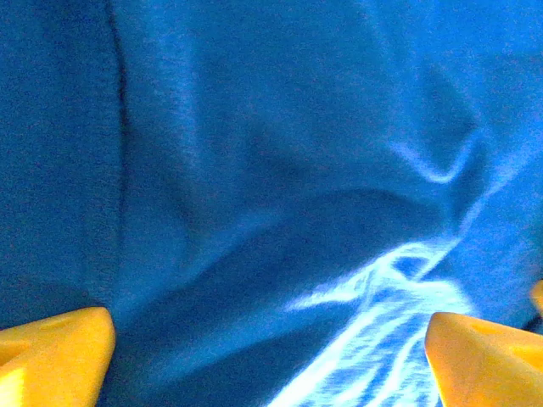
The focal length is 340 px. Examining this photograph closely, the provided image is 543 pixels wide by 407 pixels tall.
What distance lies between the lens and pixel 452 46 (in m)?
0.128

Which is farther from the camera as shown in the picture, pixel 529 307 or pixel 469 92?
pixel 529 307

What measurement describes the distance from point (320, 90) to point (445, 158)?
0.068 metres

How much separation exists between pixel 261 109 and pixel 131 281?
0.199 feet

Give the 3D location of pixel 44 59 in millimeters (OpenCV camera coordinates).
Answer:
(-49, -33, 74)

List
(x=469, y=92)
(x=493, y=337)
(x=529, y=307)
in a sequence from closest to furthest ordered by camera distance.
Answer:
(x=493, y=337) → (x=469, y=92) → (x=529, y=307)

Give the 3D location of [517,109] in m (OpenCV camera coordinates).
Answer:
(0.118, -0.045, 0.154)

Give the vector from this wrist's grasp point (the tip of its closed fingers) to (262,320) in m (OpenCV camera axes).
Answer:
(-0.002, 0.003, 0.016)

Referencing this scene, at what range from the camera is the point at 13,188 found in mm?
77

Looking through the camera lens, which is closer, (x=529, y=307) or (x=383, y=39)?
(x=383, y=39)

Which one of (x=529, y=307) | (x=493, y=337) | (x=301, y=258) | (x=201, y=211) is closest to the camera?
(x=493, y=337)

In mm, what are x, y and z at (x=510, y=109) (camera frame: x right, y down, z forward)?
(113, -45, 152)

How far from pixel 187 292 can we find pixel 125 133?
0.160ft

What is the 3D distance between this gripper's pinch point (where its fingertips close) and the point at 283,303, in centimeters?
1.7

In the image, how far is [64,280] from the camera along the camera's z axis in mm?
85

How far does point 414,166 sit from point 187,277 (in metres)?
0.093

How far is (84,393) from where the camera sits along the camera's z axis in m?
0.082

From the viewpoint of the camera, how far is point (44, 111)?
0.251ft

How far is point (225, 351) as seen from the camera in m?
0.109

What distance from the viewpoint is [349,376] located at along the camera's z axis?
0.149 meters

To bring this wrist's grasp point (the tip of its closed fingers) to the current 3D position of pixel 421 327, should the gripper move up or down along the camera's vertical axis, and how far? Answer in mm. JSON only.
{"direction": "down", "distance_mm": 26}

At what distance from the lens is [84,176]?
8.2 cm

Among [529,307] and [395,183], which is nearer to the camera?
[395,183]

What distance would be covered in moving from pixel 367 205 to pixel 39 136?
0.343 ft

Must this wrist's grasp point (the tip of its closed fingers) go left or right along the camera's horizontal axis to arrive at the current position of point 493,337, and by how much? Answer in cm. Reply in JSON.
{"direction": "right", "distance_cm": 5.1}

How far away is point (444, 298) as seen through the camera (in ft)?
0.543

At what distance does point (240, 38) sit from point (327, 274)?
7.9cm
